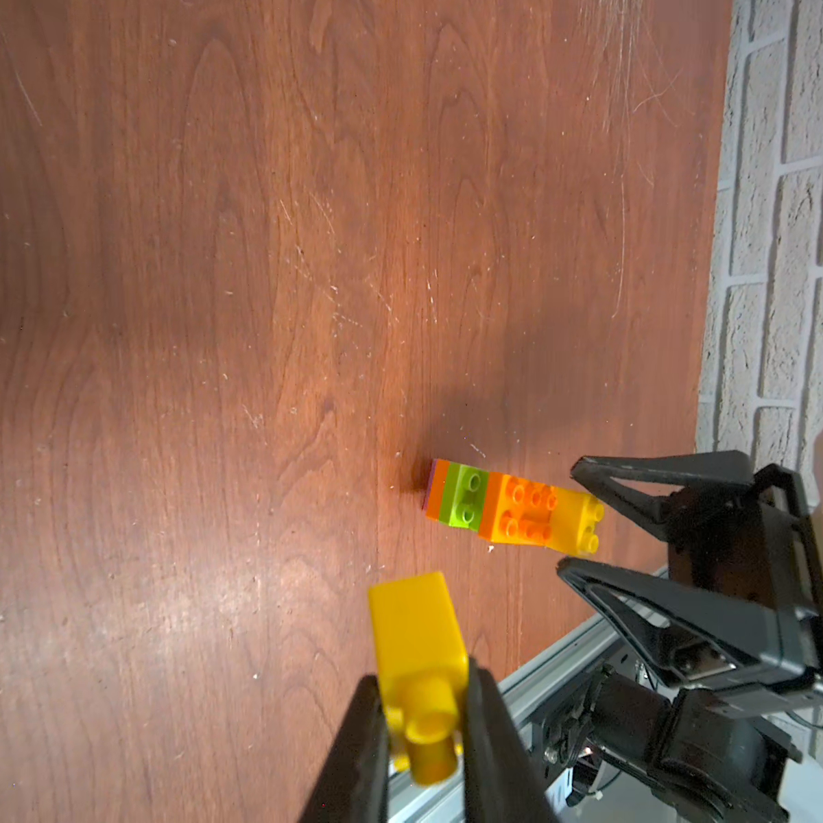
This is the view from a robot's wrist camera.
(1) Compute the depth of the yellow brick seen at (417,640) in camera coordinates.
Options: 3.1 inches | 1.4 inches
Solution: 3.1 inches
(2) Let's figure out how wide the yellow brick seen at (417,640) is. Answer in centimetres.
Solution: 1.5 centimetres
